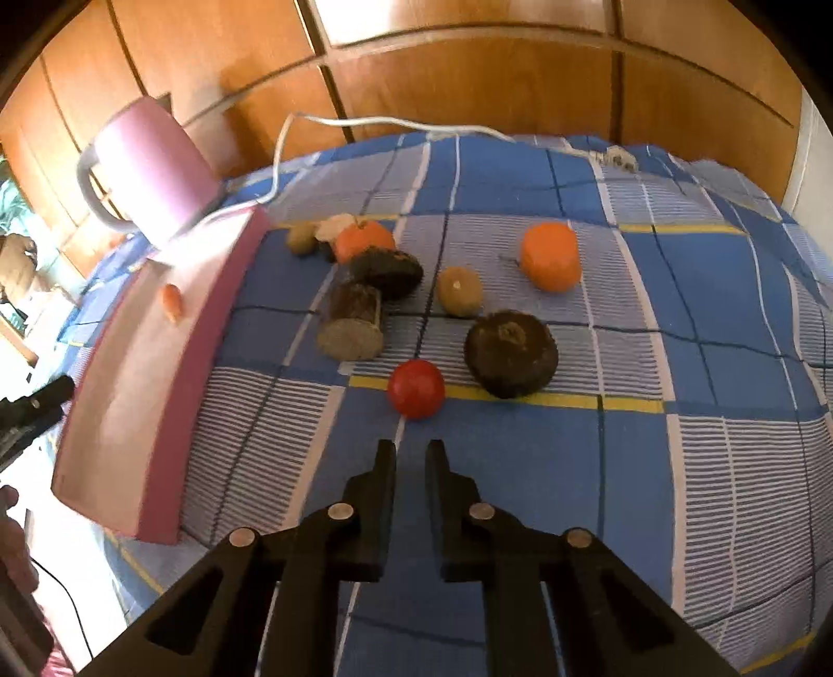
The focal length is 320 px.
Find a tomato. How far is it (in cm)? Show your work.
Pixel: (415, 386)
Edge pixels: (407, 361), (425, 417)
Size in pixels = sqrt((425 - 407)^2 + (417 - 361)^2) = 59 px
Physical size: about 2.5 cm
Depth = focal length * physical size / size in pixels = 320 * 2.5 / 59 = 13.6 cm
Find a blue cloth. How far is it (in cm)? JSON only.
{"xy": [678, 433], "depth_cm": 10.9}
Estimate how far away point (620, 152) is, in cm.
22.1
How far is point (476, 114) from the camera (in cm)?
32.5
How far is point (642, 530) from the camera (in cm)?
9.2
